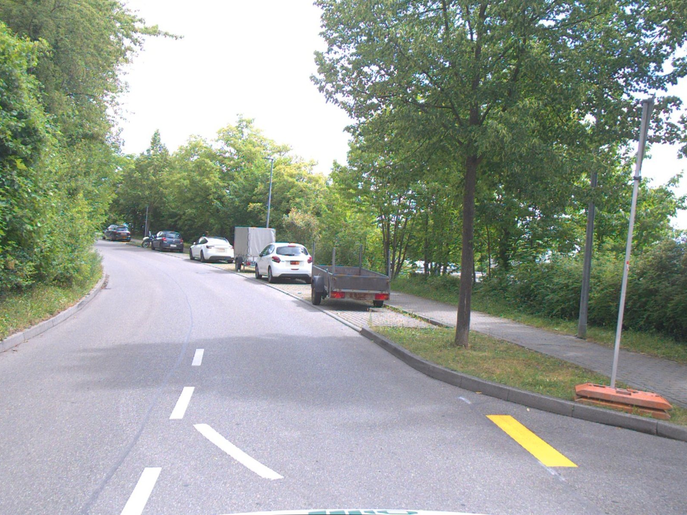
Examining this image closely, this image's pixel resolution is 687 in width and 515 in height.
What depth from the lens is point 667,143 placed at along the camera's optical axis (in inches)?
390

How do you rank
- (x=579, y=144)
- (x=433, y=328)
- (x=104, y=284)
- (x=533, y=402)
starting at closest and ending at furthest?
(x=533, y=402), (x=579, y=144), (x=433, y=328), (x=104, y=284)

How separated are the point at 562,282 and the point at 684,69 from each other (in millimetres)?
6212

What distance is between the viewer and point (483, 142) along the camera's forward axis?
29.1 feet

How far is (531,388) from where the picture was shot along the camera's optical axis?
7.49m

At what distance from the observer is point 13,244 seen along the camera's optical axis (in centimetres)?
1091

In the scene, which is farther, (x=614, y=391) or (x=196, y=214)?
(x=196, y=214)

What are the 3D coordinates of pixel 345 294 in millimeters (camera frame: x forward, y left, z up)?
(17041, -46, -870)

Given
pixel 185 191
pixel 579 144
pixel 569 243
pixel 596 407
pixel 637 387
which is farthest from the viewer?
pixel 185 191

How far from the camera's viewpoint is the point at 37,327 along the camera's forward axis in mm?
11738

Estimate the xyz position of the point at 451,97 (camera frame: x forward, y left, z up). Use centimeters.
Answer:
(980, -152, 215)

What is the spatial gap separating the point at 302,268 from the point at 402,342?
15.4 m

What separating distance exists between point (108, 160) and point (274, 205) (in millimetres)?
18249

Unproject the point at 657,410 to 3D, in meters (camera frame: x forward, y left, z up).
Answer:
(6.66, -2.98, -1.38)

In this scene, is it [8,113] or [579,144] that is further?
[8,113]

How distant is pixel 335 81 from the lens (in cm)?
1096

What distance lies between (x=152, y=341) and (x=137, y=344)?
13.8 inches

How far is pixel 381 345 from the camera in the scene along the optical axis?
446 inches

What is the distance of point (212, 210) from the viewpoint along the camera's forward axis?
55.8m

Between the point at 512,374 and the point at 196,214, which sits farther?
the point at 196,214

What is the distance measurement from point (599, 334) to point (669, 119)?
400 cm

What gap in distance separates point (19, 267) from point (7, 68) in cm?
310

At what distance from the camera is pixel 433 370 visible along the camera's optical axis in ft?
28.7
